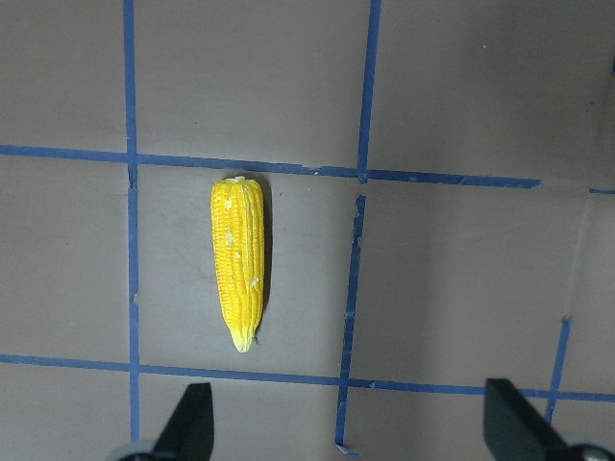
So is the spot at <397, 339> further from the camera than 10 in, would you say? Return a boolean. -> True
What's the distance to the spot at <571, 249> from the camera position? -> 47.3 cm or so.
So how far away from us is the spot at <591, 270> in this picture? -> About 47.8 cm from the camera.
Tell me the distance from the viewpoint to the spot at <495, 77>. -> Approximately 43.8 cm.
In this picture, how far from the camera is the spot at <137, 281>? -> 48.6 cm from the camera.
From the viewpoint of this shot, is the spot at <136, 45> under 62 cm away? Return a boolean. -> True
